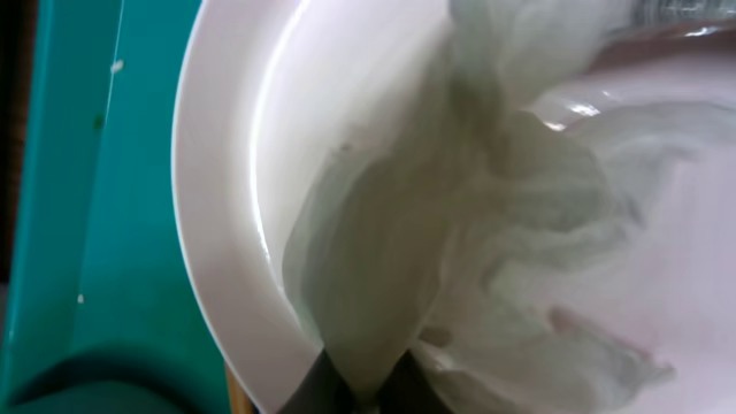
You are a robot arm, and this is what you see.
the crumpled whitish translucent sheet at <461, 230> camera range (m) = 0.108
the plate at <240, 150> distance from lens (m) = 0.117
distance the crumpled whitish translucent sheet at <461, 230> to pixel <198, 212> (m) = 0.078
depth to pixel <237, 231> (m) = 0.117
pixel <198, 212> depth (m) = 0.111
